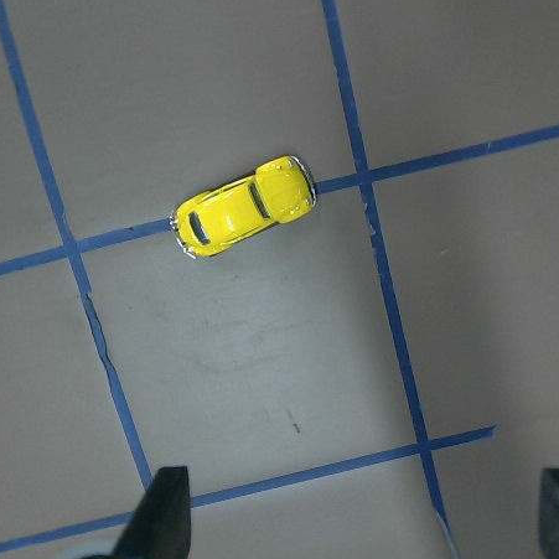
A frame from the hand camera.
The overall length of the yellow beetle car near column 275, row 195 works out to 4.2 inches.
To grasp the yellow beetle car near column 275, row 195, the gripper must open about 1.6 inches.
